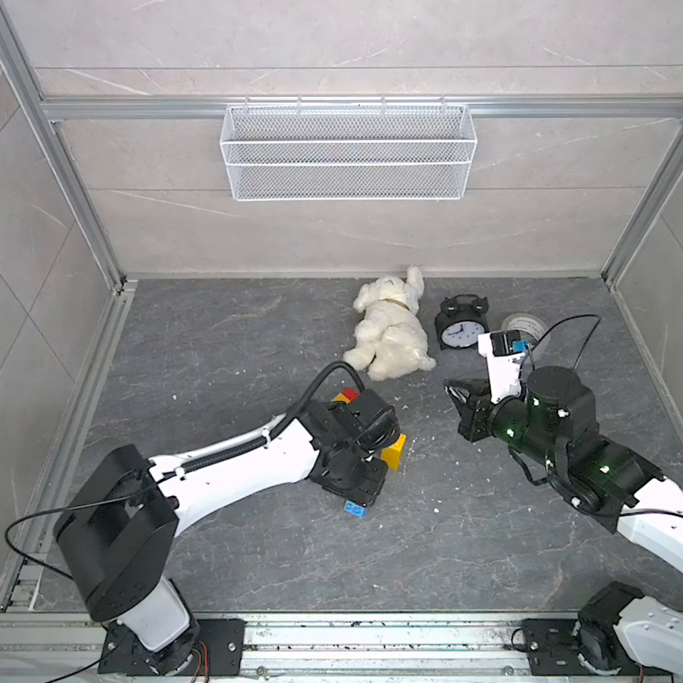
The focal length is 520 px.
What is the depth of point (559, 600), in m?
0.799
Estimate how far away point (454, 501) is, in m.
0.890
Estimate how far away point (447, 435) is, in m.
0.975
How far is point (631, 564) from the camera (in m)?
0.829
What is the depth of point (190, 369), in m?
1.073
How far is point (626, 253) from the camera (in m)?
1.200
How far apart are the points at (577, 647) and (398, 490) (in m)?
0.334
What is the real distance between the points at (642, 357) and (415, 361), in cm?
54.0
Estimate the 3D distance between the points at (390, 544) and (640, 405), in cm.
56.9
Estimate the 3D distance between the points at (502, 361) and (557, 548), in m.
0.392
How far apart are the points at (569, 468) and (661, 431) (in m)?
0.541
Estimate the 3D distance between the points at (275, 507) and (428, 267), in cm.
66.7
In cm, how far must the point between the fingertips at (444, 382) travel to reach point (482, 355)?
9.8
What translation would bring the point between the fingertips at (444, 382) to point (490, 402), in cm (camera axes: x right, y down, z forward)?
4.1, 1.4, -9.5
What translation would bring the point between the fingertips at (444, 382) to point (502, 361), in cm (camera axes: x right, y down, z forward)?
5.4, -3.9, -9.9
